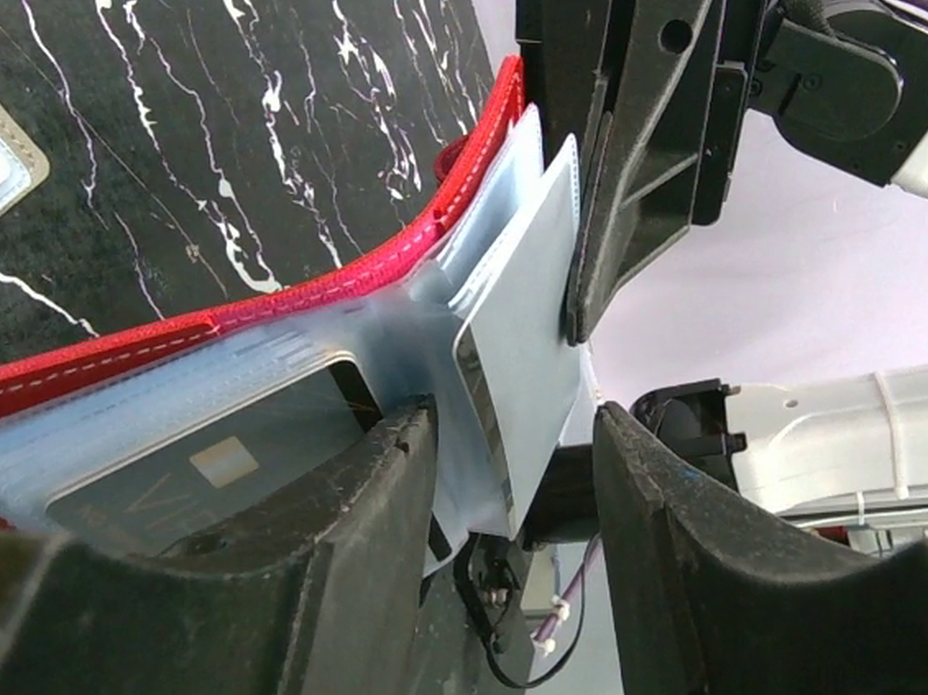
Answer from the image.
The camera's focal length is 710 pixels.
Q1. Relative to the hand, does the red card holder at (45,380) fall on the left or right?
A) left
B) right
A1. A

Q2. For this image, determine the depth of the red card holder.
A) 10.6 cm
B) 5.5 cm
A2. A

